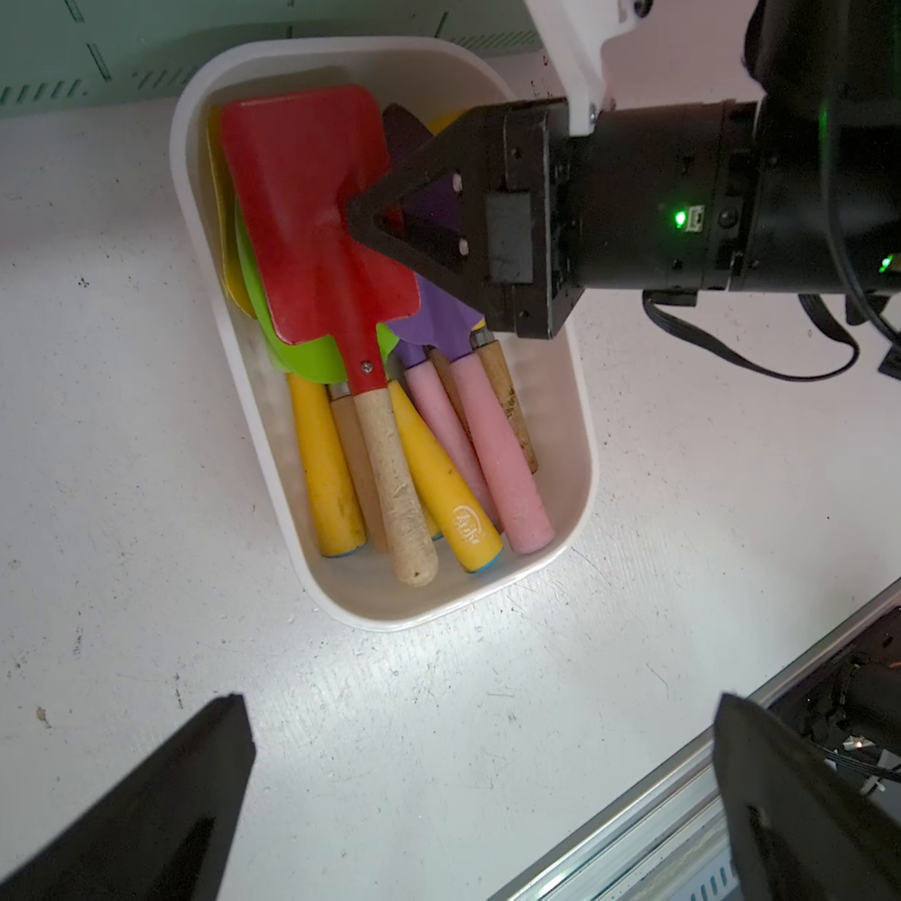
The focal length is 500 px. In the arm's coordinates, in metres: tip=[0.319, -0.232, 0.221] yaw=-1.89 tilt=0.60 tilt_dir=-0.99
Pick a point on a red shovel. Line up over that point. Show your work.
Red shovel: at (307, 155)
Going straight down, the gripper lands at: (343, 543)
Error right in the picture ≈ -0.019 m
Error up in the picture ≈ 0.165 m
Picture right, in the arm's axes = (cos(yaw), sin(yaw)) = (cos(-1.89), sin(-1.89)) = (-0.314, -0.949)
Picture up, in the arm's axes = (-sin(yaw), cos(yaw)) = (0.949, -0.314)
Move = error right × picture right + error up × picture up = -0.019 × (-0.314, -0.949) + 0.165 × (0.949, -0.314) = (0.163, -0.034) m
Goal = tip + move = (0.319, -0.232) + (0.163, -0.034) = (0.482, -0.266) m
Distance to move = √(0.163² + (-0.034)²) = 0.167 m
Lined up to begin with (within 0.02 m)? 0.167 ≥ 0.02, so no
